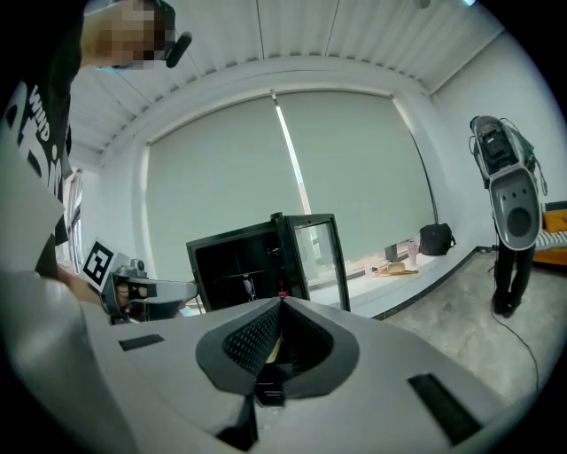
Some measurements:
Input: camera to the pale blind at x=354, y=177 distance pls
I need it in m.
Output: ~1.165 m
Input: How far would I have to move to get from the pale blind at x=354, y=177 to the surface at x=319, y=154 in a straight line, in m?
Output: ~0.409 m
Input: For this image, determine the depth of the surface at x=331, y=200. I need it in m.
Output: ~1.157 m
Input: Estimate how far from the lens the surface at x=356, y=266 is. I need it in m.
Output: ~1.203 m
Input: What's the distance from my viewpoint to the surface at x=348, y=267, in m?
Output: ~1.204 m
Input: Please report the distance between the lens and the surface at x=246, y=113. I need it in m.
Output: ~1.166 m
Input: For this image, determine the depth of the surface at x=251, y=210. I need it in m.
Output: ~1.154 m
